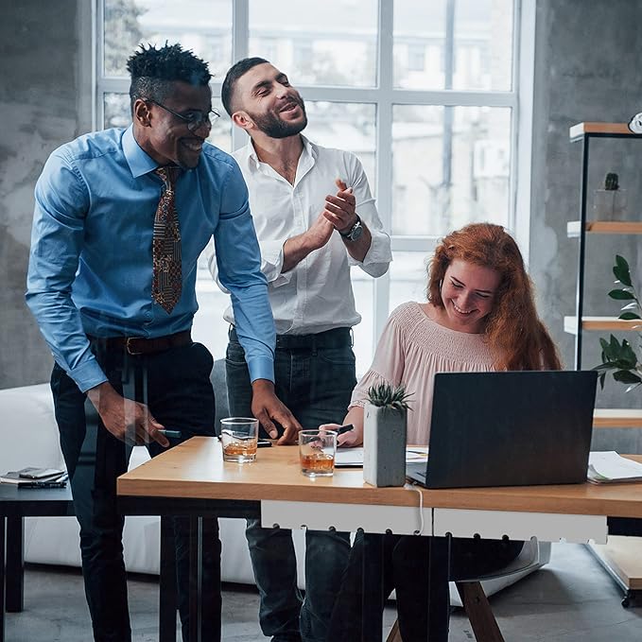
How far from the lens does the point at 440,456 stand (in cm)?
155

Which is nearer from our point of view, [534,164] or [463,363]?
[463,363]

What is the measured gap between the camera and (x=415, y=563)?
1.75 meters

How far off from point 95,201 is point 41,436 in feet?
4.07

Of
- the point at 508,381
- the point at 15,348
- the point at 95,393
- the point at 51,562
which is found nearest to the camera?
the point at 508,381

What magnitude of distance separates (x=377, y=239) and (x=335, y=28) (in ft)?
7.75

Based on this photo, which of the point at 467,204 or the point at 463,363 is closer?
the point at 463,363

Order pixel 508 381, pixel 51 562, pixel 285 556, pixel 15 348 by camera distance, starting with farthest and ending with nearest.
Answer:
pixel 15 348, pixel 51 562, pixel 285 556, pixel 508 381

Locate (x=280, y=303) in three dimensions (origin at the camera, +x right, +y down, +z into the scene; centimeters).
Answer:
(-11, -5, 266)

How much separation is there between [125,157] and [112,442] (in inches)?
24.9

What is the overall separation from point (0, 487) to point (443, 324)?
121 centimetres

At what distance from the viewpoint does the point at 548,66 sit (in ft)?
15.0

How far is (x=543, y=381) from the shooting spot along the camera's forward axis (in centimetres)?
156

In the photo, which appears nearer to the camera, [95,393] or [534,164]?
[95,393]

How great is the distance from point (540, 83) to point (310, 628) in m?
3.07

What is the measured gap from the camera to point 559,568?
3.24 m

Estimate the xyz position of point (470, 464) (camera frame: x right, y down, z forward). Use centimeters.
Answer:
(24, 23, 157)

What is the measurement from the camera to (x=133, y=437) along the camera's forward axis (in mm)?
2033

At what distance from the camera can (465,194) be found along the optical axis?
4828mm

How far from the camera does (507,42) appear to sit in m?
4.78

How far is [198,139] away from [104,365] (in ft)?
1.80

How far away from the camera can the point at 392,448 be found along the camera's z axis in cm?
160

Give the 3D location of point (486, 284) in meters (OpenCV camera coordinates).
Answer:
(0.38, -0.09, 2.23)
